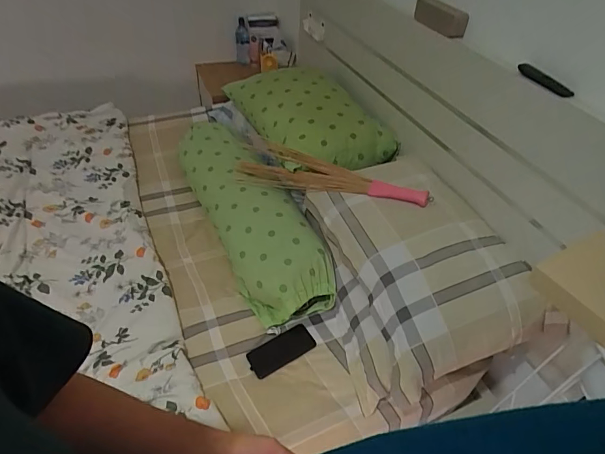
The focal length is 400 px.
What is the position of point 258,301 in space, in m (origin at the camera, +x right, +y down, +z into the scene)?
(-0.116, 0.199, 1.076)

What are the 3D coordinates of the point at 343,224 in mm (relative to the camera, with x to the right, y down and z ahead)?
(110, -6, 1052)

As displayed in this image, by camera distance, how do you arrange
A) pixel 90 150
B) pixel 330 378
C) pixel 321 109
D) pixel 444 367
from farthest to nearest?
1. pixel 90 150
2. pixel 321 109
3. pixel 330 378
4. pixel 444 367

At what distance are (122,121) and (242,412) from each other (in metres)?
1.32

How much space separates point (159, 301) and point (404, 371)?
64.7 cm

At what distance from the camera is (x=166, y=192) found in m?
1.45

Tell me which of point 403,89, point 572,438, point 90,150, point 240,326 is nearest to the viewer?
point 572,438

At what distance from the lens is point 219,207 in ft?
4.11

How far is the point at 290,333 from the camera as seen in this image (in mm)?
1024

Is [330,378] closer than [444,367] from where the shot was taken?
No

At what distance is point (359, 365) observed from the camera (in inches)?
37.20

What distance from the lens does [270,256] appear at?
106.8 centimetres

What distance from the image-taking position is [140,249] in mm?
1184

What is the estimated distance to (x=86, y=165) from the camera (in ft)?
4.86

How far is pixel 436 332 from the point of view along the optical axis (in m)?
0.83

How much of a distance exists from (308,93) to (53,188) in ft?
2.97

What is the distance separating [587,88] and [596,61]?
8.8cm

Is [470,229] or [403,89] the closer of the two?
[470,229]

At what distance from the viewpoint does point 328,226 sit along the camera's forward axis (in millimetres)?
1078

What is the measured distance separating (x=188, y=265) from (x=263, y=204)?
0.29m

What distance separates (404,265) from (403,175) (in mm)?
284

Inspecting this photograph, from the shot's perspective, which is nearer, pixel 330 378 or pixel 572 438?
pixel 572 438

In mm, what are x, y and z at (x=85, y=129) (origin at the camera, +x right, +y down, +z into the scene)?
(-853, -385, 1623)
